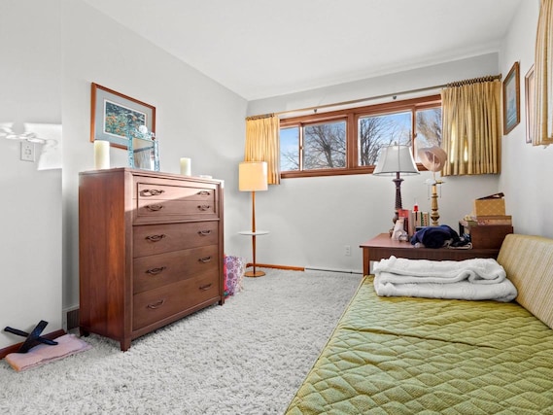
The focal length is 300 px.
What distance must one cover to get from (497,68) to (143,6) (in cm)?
328

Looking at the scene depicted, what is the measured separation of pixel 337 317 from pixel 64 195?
2.13m

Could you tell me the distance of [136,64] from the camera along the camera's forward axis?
2675 millimetres

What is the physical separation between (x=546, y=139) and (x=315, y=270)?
2.74 meters

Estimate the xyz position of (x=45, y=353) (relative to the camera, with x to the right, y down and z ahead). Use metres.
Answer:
(-1.27, 0.81, 1.70)

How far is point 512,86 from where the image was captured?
93.9 inches

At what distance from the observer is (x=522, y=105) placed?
2135 mm

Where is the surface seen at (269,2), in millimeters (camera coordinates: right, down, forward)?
(-47, -1554, 2261)

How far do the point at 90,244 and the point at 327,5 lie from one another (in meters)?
2.42

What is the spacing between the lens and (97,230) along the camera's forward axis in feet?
6.35

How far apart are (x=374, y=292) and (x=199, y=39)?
2.64m

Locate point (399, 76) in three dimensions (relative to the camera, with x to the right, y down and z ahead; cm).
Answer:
(141, -149, 333)

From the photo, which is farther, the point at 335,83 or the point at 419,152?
the point at 335,83

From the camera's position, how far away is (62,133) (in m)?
2.12

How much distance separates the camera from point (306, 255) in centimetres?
384

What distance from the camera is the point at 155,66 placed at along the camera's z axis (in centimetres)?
284

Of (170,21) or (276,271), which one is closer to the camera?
(170,21)

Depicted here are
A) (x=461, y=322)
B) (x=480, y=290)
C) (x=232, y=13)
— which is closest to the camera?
(x=461, y=322)

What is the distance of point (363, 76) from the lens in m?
3.48

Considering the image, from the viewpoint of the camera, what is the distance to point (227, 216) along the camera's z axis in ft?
12.5

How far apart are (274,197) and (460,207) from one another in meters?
2.19

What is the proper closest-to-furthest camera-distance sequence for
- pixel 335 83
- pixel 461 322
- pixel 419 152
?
1. pixel 461 322
2. pixel 419 152
3. pixel 335 83
